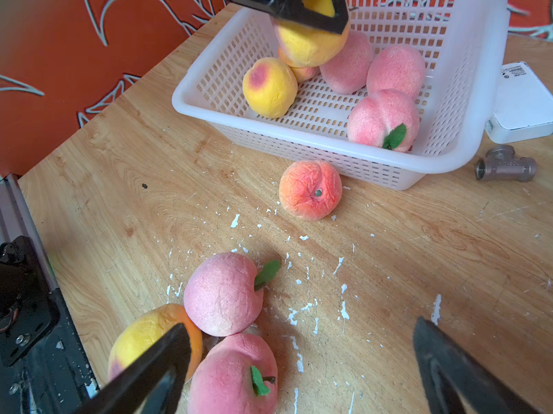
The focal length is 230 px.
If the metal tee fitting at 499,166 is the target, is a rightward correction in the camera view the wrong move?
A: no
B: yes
A
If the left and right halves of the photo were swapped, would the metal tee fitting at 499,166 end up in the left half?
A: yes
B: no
A
